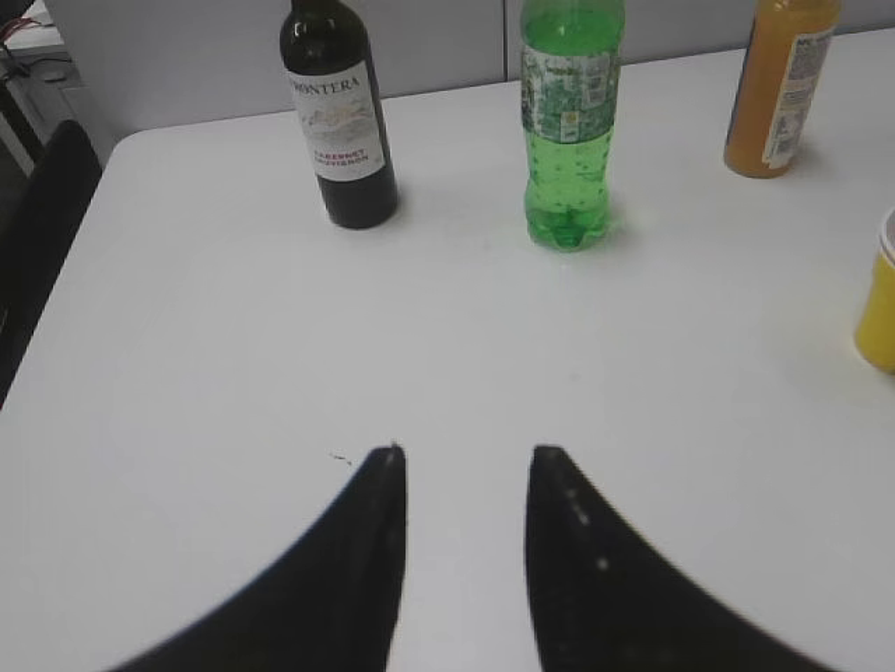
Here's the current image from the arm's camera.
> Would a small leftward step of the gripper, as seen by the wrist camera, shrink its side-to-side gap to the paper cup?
no
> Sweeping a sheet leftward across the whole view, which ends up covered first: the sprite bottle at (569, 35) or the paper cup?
the paper cup
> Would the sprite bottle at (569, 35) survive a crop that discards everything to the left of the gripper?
yes
